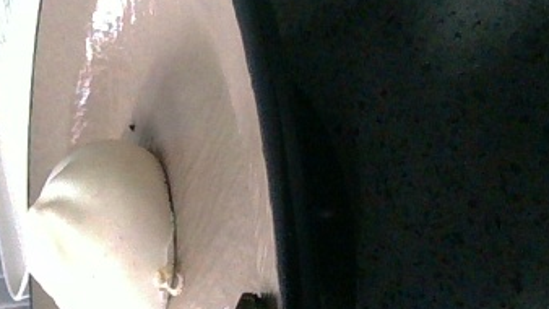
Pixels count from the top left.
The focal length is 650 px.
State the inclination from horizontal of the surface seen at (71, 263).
around 36 degrees
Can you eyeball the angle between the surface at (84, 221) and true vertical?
around 39 degrees
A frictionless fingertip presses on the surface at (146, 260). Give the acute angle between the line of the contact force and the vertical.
around 81 degrees
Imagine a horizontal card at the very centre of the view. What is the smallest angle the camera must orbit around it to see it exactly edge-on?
around 36 degrees
